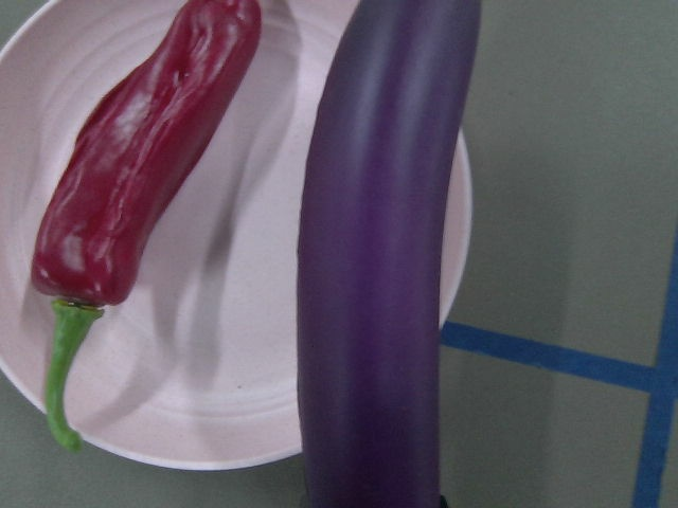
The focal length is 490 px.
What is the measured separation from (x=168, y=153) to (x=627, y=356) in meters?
0.187

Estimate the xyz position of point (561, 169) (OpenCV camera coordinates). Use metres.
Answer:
(0.089, -0.034, 0.196)

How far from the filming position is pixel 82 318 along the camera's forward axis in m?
0.171

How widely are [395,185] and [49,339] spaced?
0.528ft

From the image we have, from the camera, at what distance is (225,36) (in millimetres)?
177

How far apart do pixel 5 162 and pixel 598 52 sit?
243 mm

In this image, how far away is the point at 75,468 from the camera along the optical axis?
20.6 cm

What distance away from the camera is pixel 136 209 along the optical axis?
0.168m

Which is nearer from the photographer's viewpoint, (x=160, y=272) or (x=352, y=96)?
(x=352, y=96)

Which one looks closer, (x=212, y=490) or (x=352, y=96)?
(x=352, y=96)

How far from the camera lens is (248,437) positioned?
0.182 m

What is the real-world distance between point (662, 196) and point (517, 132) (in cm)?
6.1

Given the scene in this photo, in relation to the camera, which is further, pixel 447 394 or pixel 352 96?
pixel 447 394

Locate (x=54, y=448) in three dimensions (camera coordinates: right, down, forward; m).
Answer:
(-0.120, 0.082, 0.207)

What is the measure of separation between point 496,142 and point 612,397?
10.9 cm

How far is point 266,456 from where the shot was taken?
0.574 ft

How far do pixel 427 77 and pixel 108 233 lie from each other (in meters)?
0.122

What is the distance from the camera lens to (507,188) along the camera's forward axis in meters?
0.197

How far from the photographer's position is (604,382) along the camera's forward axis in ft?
0.618

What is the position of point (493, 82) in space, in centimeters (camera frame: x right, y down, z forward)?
(6.3, -7.1, 20.1)

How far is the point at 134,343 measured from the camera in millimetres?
198
